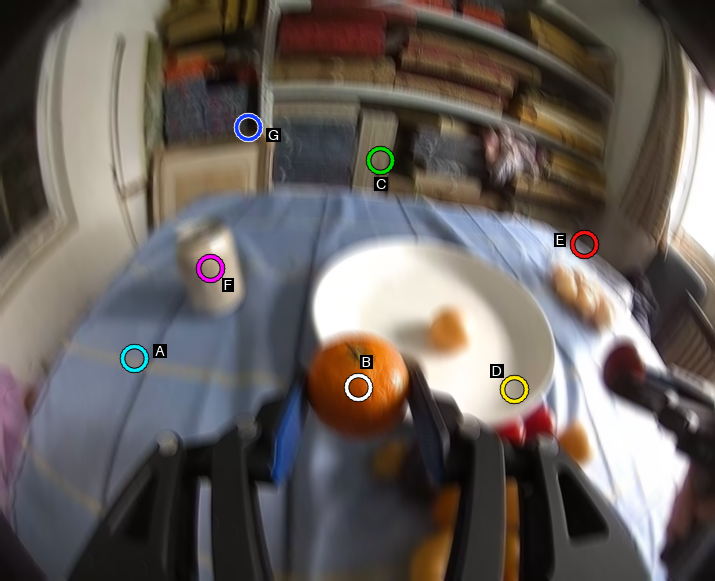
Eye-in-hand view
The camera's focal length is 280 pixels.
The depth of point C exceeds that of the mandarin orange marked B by 1095 mm.
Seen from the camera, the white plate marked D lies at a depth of 218 mm.
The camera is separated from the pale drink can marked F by 237 mm.
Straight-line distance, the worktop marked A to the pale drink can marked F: 133 mm.
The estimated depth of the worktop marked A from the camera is 215 mm.
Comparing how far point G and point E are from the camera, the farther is point E.
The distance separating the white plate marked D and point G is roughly 1437 mm.
